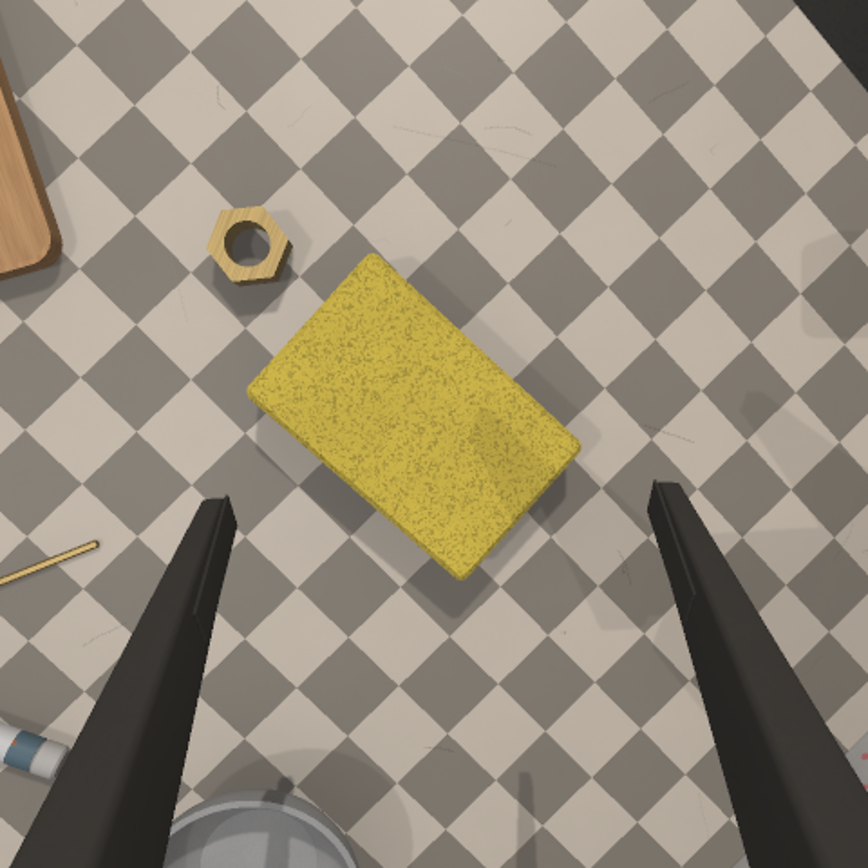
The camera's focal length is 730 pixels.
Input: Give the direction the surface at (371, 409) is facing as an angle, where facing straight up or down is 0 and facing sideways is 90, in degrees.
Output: ~0 degrees
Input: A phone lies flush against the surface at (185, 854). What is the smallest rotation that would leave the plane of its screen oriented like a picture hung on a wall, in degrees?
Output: ~49 degrees
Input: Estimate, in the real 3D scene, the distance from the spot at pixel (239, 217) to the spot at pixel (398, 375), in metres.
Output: ~0.08 m
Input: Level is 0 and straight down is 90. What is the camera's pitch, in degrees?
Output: ~85 degrees
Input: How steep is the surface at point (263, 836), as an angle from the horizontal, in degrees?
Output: ~0 degrees
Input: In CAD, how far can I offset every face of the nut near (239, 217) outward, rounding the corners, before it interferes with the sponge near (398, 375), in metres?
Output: ~0.02 m
